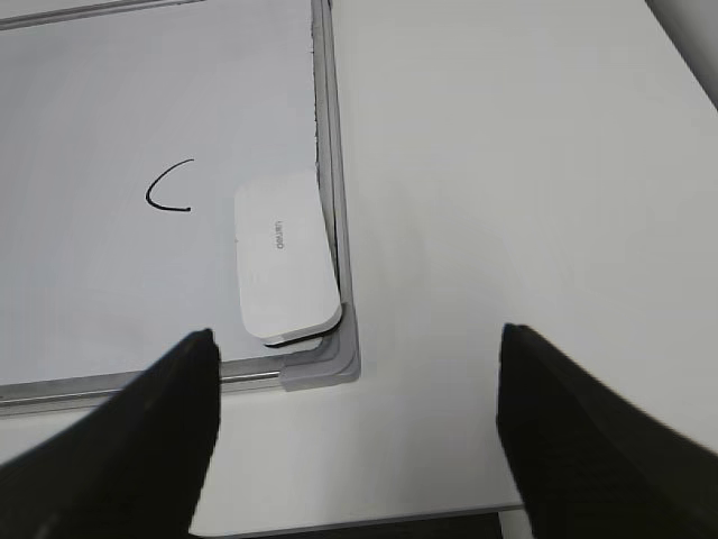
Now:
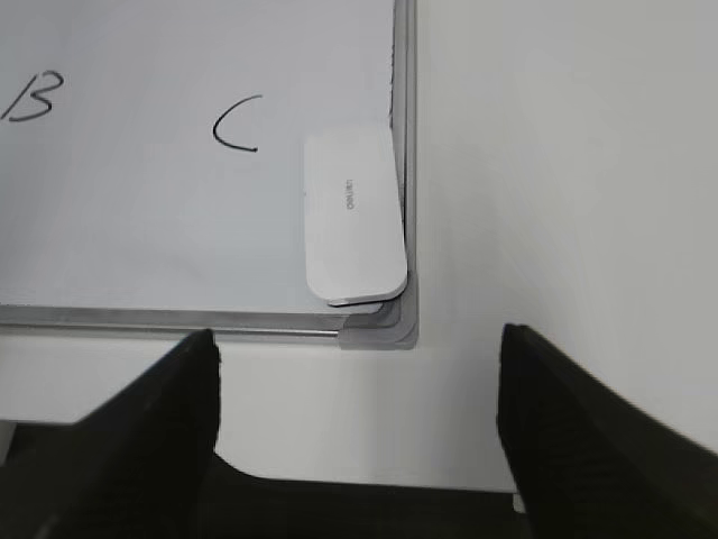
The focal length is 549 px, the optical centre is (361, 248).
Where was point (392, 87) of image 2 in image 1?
[316, 139]
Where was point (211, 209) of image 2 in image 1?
[147, 270]
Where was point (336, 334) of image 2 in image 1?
[276, 374]
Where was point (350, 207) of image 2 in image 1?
[280, 246]
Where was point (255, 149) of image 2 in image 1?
[188, 209]
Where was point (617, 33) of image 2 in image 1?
[517, 73]
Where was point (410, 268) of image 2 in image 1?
[344, 301]
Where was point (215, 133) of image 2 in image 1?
[149, 198]
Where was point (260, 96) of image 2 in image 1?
[192, 159]
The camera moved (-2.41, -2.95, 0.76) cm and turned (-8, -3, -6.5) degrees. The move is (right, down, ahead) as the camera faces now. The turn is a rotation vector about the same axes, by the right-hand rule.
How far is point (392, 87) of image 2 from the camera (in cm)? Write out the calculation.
Same point in image 1: (316, 139)
Lens distortion: small
Corrected for the turn = (316, 139) rotated by (8, 3, 6.5) degrees = (361, 54)
Disparity in y = 54 - 87 = -33 px
Pixels from centre = 54 - 248 = -194 px
Depth = (focal length · move down - pixels from centre · move ahead) / disparity = (549 · (-2.95) - (-194) · 0.76) / (-33) = (-1619.55 - (-147.44)) / (-33) = -1472.11 / (-33) = 44.6 cm
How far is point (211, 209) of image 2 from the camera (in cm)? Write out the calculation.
Same point in image 1: (147, 270)
Lens distortion: small
Corrected for the turn = (147, 270) rotated by (8, 3, 6.5) degrees = (181, 171)
Disparity in y = 171 - 209 = -38 px
Pixels from centre = 171 - 248 = -77 px
Depth = (focal length · move down - pixels from centre · move ahead) / disparity = (549 · (-2.95) - (-77) · 0.76) / (-38) = (-1619.55 - (-58.52)) / (-38) = -1561.03 / (-38) = 41.1 cm
